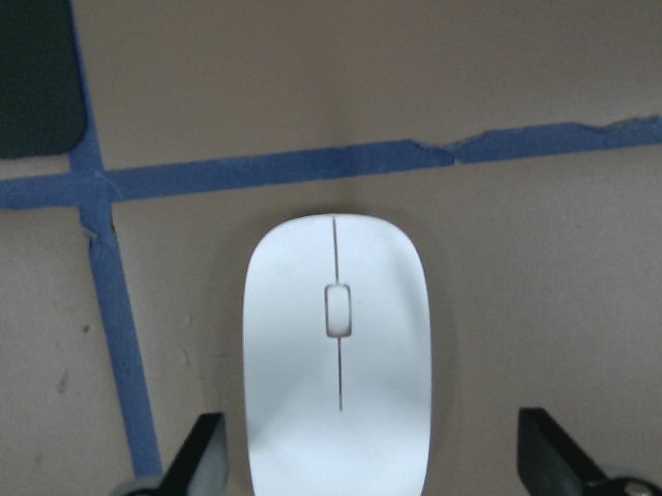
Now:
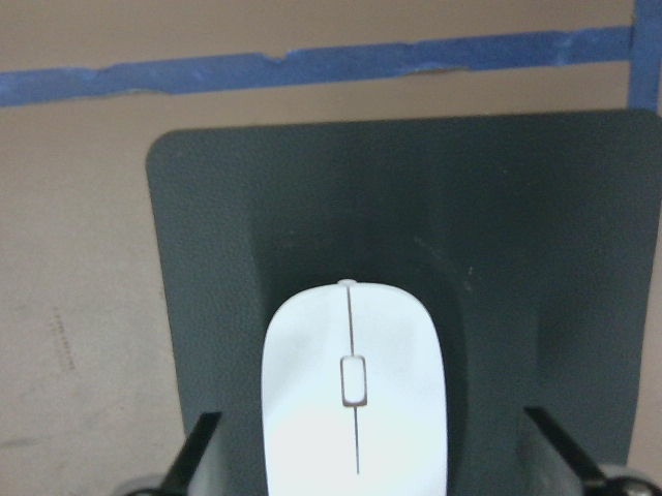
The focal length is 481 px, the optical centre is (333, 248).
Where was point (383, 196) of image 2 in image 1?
out of view
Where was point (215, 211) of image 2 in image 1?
out of view
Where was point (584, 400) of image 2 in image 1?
out of view
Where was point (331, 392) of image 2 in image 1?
moved
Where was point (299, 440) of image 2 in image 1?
out of view
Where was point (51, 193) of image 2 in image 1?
out of view
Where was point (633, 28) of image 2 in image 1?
out of view
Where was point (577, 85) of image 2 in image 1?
out of view
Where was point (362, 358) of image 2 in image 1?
moved
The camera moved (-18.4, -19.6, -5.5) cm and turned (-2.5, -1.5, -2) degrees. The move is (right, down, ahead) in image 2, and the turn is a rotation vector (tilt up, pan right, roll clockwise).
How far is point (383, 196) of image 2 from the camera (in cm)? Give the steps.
Match in image 1: out of view, so can't triangulate
Depth by eye ≈ 15.4 cm
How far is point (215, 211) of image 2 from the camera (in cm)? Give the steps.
Match in image 1: out of view, so can't triangulate
Depth by eye ≈ 15.4 cm
